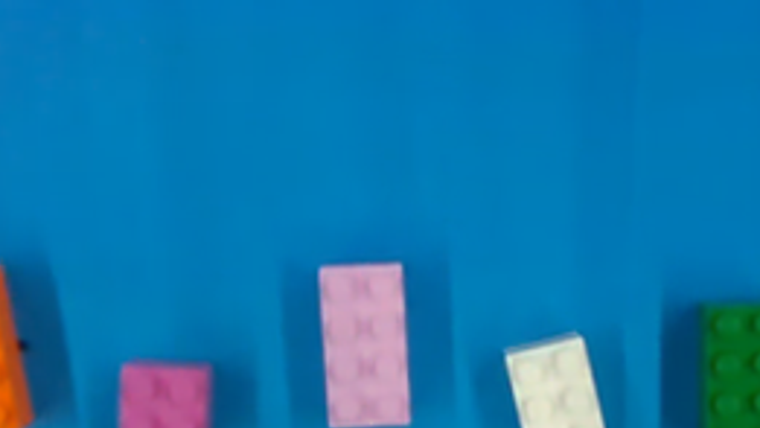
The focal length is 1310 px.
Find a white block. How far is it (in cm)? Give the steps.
Location: (548, 365)
Endpoints: (520, 409), (594, 392)
Apparent size = sqrt((594 - 520)^2 + (409 - 392)^2) = 76 px
Physical size ≈ 1.5 cm
Depth = focal length * physical size / apparent size = 1310 * 1.5 / 76 = 25.9 cm
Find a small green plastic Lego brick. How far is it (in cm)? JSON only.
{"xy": [741, 330], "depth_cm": 26.5}
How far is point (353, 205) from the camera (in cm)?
26.3
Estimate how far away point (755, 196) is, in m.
0.268
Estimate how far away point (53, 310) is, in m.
0.264
